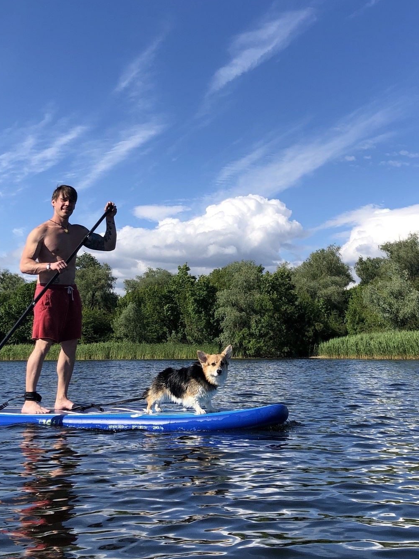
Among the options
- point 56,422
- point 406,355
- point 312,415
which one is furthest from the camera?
point 406,355

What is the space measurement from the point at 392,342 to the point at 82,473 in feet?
101

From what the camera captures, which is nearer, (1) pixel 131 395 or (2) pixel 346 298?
(1) pixel 131 395

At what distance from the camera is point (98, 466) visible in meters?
6.07

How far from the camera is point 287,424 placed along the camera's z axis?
8.99m

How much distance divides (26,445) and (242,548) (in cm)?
420

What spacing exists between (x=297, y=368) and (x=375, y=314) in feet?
101

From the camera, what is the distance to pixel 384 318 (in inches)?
2224

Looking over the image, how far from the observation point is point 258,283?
60.0m

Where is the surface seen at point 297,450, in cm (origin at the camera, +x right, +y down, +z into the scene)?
(97, 186, 689)

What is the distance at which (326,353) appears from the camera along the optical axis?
138 ft

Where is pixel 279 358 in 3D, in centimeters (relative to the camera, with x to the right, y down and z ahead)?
(623, 696, 5506)

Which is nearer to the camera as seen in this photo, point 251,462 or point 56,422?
point 251,462

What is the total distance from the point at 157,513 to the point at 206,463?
6.14 ft

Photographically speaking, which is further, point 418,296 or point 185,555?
point 418,296

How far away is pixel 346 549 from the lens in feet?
12.1

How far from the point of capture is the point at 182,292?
67846 millimetres

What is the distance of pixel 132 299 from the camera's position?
7424 centimetres

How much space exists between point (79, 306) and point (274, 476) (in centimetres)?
417

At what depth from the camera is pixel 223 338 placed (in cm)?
5676

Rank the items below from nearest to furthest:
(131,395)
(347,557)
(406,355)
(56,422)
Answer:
(347,557) < (56,422) < (131,395) < (406,355)

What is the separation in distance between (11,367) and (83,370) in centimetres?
531

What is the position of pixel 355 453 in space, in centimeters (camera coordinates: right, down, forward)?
(156, 184, 668)
